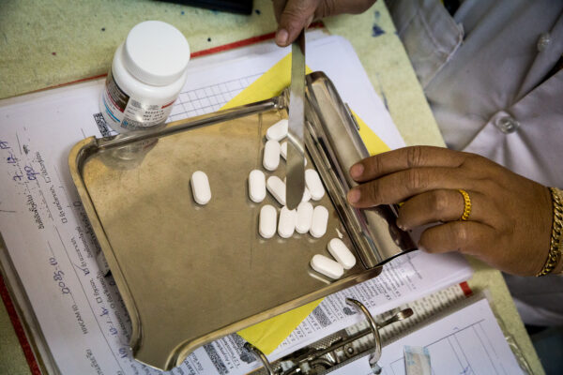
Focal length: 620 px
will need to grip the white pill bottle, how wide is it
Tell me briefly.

About 4.0 centimetres.

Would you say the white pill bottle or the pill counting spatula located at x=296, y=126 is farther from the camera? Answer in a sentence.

It would be the pill counting spatula.

